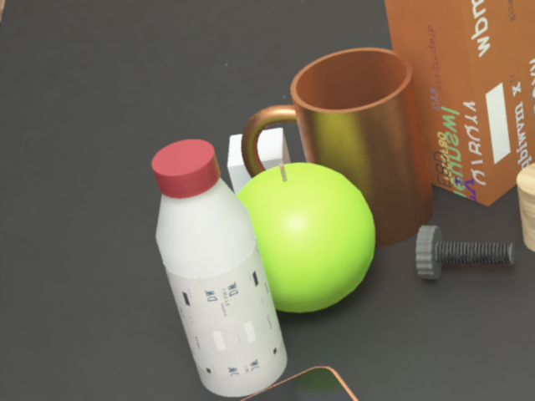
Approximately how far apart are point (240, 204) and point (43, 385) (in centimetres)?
16.5

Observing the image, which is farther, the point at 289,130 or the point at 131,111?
the point at 131,111

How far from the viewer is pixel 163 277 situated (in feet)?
2.507

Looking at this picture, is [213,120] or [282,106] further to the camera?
[213,120]

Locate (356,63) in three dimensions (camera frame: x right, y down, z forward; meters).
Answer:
(0.051, -0.079, 0.750)

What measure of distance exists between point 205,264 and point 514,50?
8.91 inches

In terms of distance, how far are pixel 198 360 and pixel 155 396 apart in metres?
0.034

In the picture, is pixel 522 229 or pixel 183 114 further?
pixel 183 114

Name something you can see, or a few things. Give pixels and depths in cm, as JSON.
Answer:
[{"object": "mug", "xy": [359, 135], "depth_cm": 70.2}, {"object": "bolt", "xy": [455, 252], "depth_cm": 70.0}]

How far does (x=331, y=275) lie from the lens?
0.673 metres

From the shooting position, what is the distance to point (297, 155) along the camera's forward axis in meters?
0.840

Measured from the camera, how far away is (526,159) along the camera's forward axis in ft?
2.511

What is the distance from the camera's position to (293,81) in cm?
73.2

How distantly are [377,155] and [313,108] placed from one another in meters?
0.044

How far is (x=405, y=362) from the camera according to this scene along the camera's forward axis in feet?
2.179

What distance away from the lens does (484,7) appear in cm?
69.4

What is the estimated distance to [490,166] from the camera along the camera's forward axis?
74.3 centimetres

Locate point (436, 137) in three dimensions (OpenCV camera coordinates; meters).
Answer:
(0.098, -0.036, 0.756)
